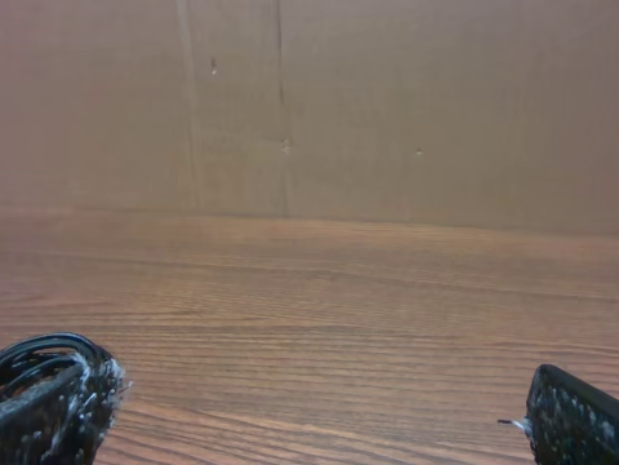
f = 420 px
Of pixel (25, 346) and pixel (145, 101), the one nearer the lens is pixel (25, 346).
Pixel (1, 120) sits 70.9cm from the camera.
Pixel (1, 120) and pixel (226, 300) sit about 55.4cm from each other.
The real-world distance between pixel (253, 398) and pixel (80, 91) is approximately 56.6cm.
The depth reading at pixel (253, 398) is 33.0cm.
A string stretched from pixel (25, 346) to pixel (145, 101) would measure 40.8cm.
